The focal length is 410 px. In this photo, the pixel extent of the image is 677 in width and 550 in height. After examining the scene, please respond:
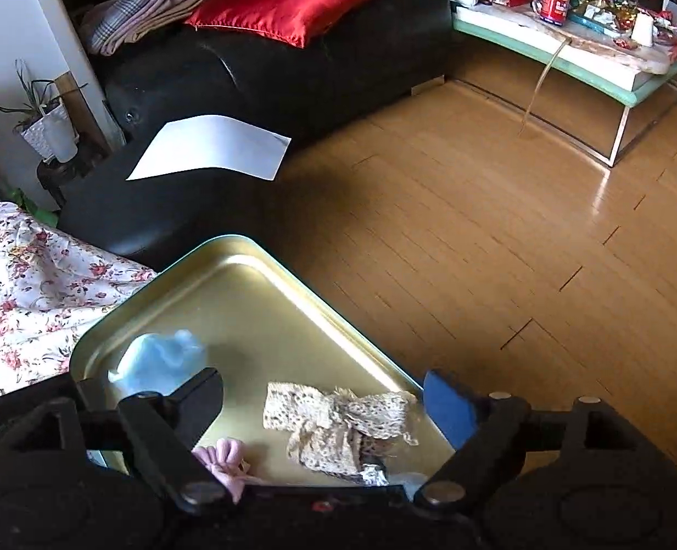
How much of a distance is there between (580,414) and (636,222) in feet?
3.043

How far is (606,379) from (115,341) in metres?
0.702

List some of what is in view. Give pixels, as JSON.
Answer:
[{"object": "beige lace bow", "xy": [340, 427]}]

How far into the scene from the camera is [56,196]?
0.833m

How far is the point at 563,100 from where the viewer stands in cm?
104.0

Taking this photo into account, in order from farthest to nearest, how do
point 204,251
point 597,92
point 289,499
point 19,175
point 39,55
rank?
1. point 597,92
2. point 19,175
3. point 39,55
4. point 204,251
5. point 289,499

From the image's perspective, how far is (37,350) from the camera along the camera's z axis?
294 mm

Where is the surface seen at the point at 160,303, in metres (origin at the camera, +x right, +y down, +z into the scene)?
(-0.151, 0.024, 0.325)

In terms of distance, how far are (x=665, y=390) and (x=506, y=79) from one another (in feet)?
3.374

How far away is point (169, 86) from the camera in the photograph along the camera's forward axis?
0.732 meters

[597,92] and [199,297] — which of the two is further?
[597,92]

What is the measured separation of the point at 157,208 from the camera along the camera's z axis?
54.2cm

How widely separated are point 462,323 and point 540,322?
0.142 meters

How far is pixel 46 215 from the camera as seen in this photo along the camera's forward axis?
0.877 meters

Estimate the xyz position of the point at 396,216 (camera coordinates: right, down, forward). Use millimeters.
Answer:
(121, -123, 849)

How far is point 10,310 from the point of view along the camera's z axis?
336mm

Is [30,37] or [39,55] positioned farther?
[39,55]

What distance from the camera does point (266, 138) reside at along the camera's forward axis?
697 mm
